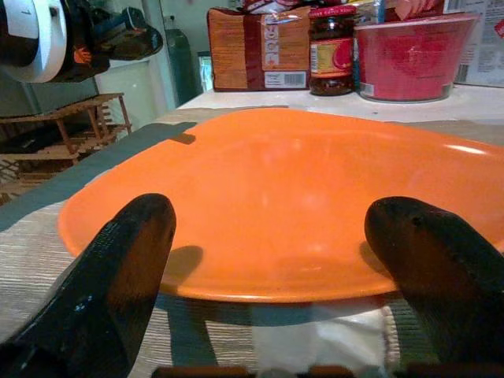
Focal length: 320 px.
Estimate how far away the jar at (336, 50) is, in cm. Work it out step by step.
True size: about 5.6 cm
Edges: (310, 50), (352, 50)
Size in pixels = 352 - 310 = 42 px
Distance from the camera = focal length * true size / size in pixels = 320 * 5.6 / 42 = 42.7 cm
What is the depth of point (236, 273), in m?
0.119
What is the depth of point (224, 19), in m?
0.489
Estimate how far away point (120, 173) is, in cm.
19.6
